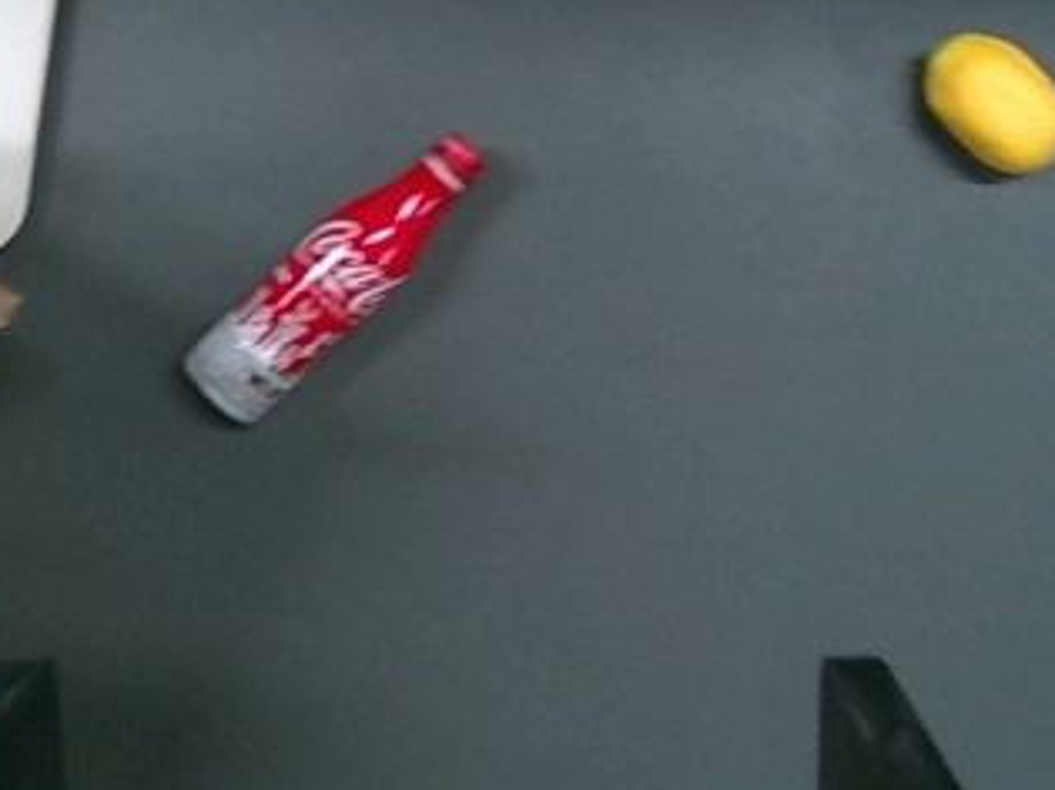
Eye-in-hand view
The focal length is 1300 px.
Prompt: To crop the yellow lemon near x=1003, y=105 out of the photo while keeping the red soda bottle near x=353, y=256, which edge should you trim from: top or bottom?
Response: top

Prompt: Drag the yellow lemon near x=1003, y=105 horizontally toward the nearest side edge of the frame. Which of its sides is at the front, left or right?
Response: right

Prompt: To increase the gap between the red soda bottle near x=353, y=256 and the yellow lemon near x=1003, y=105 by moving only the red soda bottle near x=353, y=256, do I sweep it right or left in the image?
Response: left

